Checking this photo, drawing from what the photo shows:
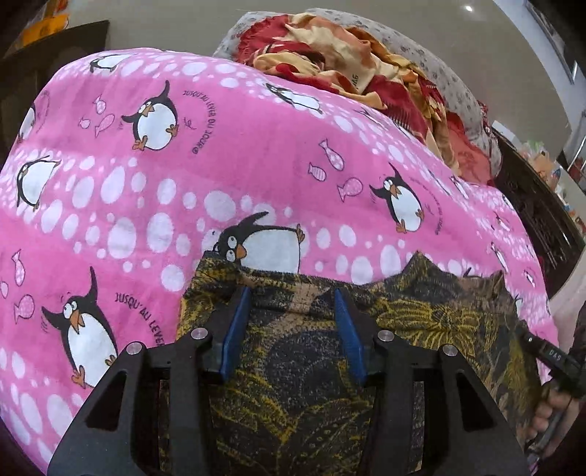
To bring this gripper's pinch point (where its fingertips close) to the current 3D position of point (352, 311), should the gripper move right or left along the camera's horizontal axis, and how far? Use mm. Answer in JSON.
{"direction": "right", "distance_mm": 27}

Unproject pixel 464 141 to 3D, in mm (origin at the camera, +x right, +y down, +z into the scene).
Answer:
(698, -389, 640)

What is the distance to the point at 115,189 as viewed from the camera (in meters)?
0.098

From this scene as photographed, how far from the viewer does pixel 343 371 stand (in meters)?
0.091

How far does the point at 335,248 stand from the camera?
0.441ft

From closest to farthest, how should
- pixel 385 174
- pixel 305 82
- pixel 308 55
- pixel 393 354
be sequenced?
pixel 393 354
pixel 385 174
pixel 305 82
pixel 308 55

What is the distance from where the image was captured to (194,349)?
0.217ft

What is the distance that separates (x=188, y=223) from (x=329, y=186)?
0.288ft

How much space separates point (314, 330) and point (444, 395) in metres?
0.069

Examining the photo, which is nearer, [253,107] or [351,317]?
[351,317]

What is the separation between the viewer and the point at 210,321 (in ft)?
0.272

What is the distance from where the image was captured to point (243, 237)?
119mm

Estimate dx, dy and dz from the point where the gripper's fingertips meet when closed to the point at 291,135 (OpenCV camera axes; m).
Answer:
(0.001, -0.101, 0.003)

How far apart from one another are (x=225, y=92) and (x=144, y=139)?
63 mm

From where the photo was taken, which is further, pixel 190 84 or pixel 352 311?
pixel 190 84

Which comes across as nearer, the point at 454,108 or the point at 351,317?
the point at 351,317

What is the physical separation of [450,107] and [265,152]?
931mm

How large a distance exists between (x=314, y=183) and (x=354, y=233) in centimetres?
4.1

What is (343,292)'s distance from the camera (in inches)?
4.18

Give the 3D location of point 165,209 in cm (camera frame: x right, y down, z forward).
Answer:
(-6.7, -1.6, 10.7)

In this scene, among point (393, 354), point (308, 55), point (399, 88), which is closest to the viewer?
point (393, 354)

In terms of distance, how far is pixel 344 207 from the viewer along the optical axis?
0.141m

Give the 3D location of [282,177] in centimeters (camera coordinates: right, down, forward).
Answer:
(-0.5, -3.6, 13.0)

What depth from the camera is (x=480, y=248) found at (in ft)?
0.565

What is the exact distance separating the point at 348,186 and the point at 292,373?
117 mm

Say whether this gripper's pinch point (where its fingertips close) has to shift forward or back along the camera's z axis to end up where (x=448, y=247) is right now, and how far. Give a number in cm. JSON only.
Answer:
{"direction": "forward", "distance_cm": 2.4}

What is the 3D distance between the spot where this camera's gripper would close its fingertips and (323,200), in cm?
6.2
